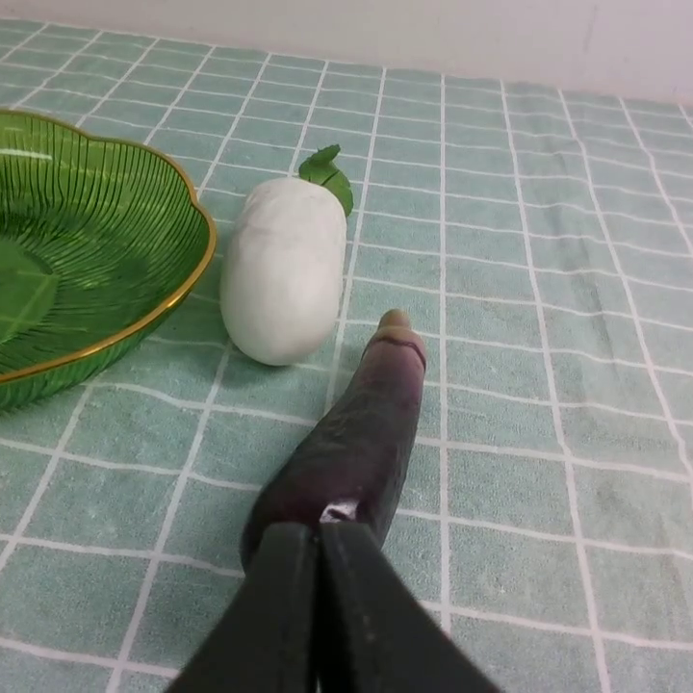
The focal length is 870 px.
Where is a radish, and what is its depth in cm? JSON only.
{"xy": [281, 282], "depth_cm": 35.4}
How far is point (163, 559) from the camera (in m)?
0.290
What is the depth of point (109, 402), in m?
0.348
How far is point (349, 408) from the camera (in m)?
0.308
